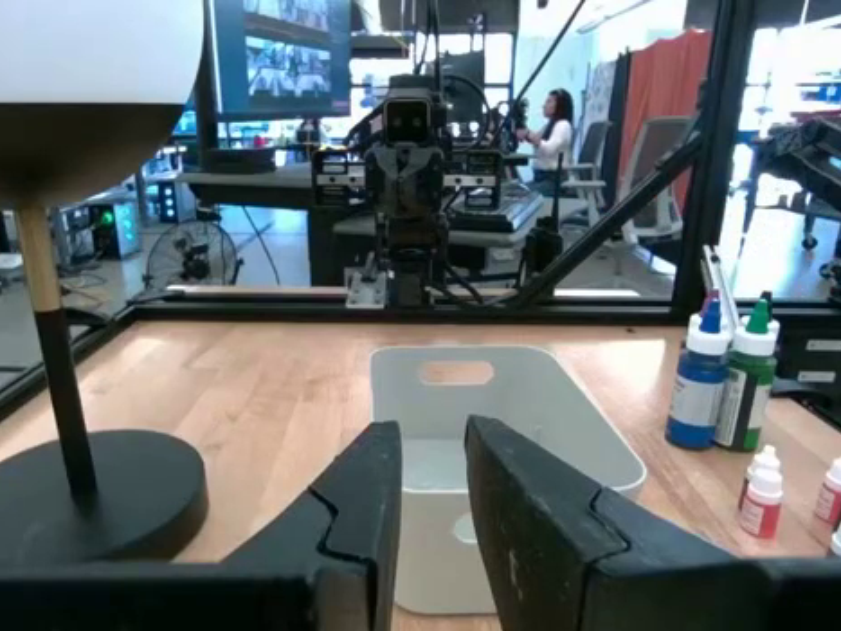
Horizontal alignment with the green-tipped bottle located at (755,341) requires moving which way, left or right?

Right.

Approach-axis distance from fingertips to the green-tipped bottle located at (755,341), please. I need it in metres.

0.299 metres.

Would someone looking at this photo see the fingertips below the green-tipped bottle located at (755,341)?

Yes.

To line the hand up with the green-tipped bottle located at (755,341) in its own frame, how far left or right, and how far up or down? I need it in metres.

Right 0.267 metres; down 0.096 metres.

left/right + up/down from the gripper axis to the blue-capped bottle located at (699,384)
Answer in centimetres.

Right 22.8 centimetres; down 12.7 centimetres.

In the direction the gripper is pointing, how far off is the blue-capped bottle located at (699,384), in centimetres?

29.2 centimetres.

